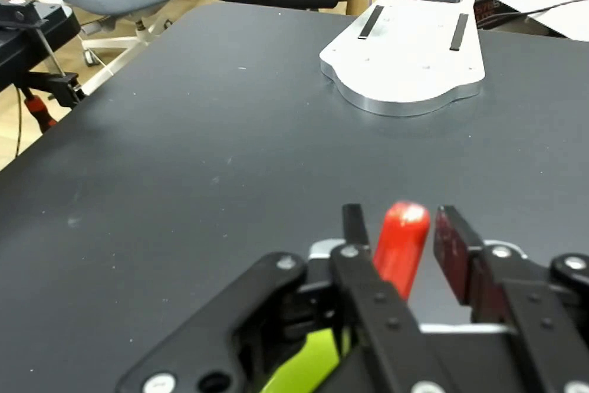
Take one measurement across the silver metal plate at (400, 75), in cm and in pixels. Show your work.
Actual size ~ 19.3 cm
Opposite edges: (320, 62), (478, 40)
Size in the image = sqrt((478 - 320)**2 + (62 - 40)**2) = 160 px
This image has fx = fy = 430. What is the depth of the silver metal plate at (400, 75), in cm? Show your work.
Distance from the camera = focal length * actual size / size in the image = 430 * 19.3 / 160 = 51.9 cm
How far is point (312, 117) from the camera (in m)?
0.468
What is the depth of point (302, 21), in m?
0.625
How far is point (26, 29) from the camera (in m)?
0.491
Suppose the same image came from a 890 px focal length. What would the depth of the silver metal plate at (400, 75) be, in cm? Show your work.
Distance from the camera = focal length * actual size / size in the image = 890 * 19.3 / 160 = 107.4 cm
